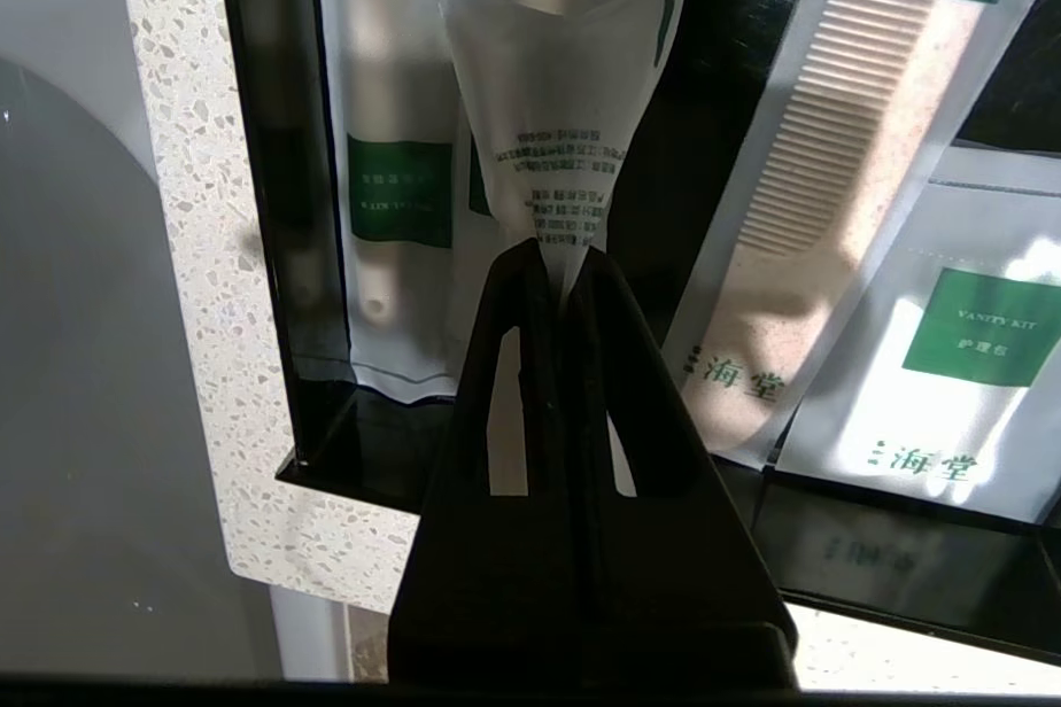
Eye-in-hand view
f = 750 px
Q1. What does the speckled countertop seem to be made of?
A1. It seems to be made of speckled stone or terrazzo.

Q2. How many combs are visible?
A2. Just one

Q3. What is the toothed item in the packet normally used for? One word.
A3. Combing

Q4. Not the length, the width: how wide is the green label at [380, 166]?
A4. About 2.7 centimeters, judging by the image.

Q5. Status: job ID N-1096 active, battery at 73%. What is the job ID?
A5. N-1096

